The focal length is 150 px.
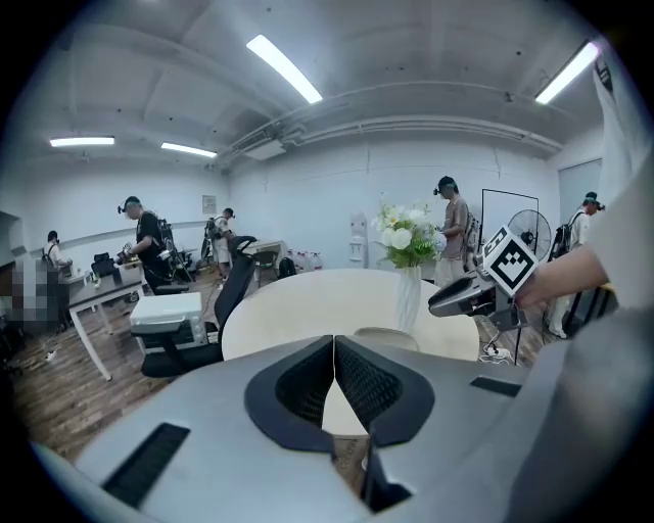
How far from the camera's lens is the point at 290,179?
3.124m

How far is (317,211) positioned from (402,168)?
1765 mm

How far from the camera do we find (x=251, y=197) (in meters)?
3.672

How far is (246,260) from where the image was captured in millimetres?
831

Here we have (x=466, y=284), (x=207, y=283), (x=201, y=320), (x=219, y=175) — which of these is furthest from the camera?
(x=219, y=175)

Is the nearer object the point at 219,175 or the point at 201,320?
the point at 201,320

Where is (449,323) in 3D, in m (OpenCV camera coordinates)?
(0.409, 0.214, 0.422)

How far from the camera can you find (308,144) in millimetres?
2831

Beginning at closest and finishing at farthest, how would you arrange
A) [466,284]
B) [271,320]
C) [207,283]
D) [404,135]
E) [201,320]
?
[466,284]
[271,320]
[201,320]
[404,135]
[207,283]

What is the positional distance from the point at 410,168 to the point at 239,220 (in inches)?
171.25

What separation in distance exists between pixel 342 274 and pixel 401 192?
7.028ft

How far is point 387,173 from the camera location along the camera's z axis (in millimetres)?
2368

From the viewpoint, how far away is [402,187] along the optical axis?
2324 millimetres

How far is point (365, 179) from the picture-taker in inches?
99.79

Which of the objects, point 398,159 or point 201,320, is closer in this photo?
point 201,320

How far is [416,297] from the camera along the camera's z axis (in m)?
0.362

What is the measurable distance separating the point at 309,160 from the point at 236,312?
10.723 ft

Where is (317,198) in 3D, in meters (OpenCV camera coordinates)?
(-0.221, -1.238, 2.952)

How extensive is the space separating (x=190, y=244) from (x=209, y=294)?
6.115 feet

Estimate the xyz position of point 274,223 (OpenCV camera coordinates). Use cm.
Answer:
(-127.9, -88.4, 348.6)

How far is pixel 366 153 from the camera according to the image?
7.999 feet

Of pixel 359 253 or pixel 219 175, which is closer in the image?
pixel 359 253

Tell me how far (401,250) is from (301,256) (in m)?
2.820
